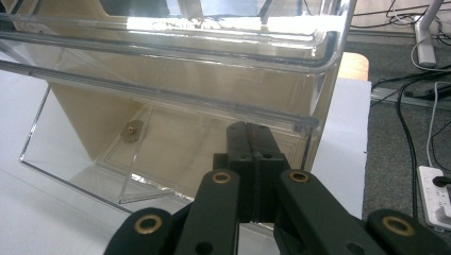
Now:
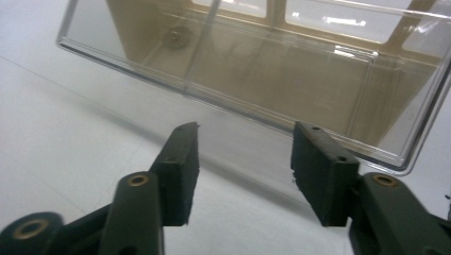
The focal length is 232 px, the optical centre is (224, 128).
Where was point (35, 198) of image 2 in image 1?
out of view
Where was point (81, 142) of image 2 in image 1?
[37, 243]
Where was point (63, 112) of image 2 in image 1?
[24, 210]
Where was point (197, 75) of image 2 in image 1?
[149, 167]
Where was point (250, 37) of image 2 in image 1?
[195, 128]
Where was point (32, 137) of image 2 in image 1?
out of view
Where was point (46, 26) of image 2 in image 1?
[20, 121]
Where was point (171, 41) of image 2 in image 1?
[129, 134]
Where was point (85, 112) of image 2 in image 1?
[46, 209]
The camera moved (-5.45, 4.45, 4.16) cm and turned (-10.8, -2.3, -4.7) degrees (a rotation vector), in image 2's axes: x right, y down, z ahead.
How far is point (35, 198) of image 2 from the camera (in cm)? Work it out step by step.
Match in image 1: out of view, so can't triangulate
Depth by eye ≈ 21.2 cm
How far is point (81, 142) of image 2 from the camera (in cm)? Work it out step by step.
Match in image 1: (37, 243)
Lens distortion: small
Without the rotation = (37, 243) rotated by (10.8, 2.3, 4.7) degrees = (57, 177)
Shift in y = 177 − 142 = 35 px
Pixels from centre = 177 − 128 = 49 px
Depth = (focal length × move down − pixels from centre × move ahead) / shift = (232 × 4.45 − 49 × 4.16) / 35 = (1032.4 − 203.84) / 35 = 828.56 / 35 = 23.7 cm
